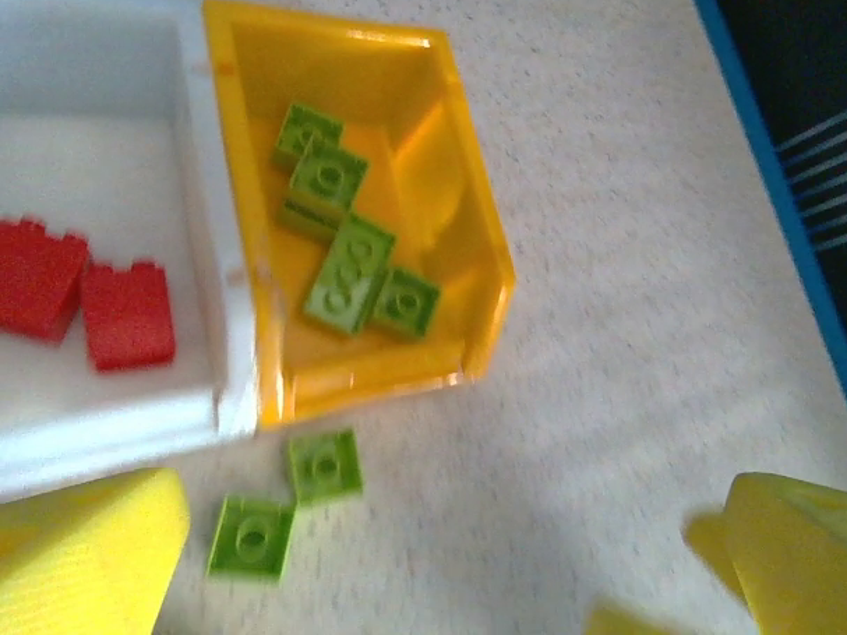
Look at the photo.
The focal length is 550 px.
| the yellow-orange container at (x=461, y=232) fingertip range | 20.0 centimeters |
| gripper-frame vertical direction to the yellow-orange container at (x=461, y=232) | down |
